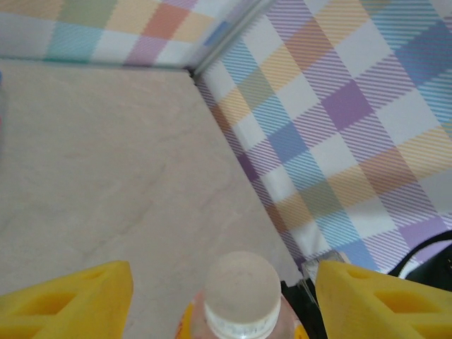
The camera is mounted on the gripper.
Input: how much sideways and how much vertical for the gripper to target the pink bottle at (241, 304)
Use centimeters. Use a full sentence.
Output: Getting the TCP in line with the pink bottle at (241, 304) takes 0.7 centimetres right and 2.1 centimetres down.
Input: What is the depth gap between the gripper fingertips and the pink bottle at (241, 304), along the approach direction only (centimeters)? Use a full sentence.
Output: Along the gripper's pointing direction, the pink bottle at (241, 304) lies ahead of the fingertips by 0.5 centimetres.
